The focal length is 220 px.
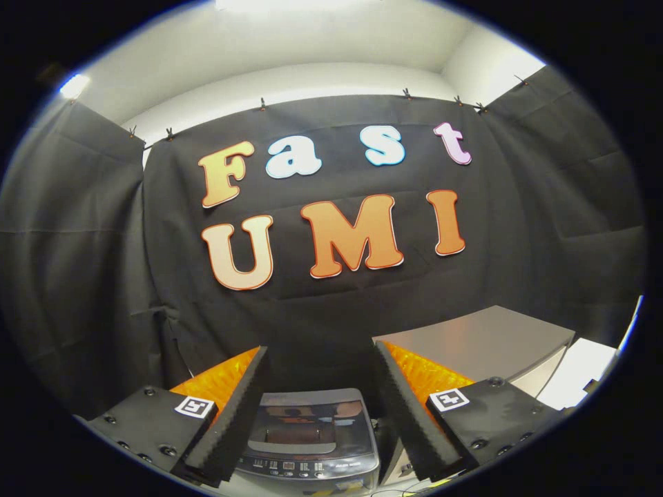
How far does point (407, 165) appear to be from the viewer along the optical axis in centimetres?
47.4

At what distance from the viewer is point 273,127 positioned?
1.590 feet

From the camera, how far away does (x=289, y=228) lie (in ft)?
1.572

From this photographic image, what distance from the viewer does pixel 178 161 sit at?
1.599 feet

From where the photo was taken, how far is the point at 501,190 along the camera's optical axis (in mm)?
469

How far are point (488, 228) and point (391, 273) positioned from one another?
0.309 m

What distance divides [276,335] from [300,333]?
5.7 centimetres

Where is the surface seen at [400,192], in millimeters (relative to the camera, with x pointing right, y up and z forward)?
(157, 147, 475)

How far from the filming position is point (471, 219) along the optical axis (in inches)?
18.85

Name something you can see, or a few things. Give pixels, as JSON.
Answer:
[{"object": "black cloth wall", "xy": [79, 275]}, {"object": "grey box", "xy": [479, 342]}]

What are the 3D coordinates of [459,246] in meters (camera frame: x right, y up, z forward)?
(0.312, 0.008, 0.476)

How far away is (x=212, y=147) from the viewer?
488 millimetres

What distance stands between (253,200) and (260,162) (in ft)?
0.375

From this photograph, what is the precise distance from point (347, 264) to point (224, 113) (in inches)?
24.85

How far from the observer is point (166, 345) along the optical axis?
450mm
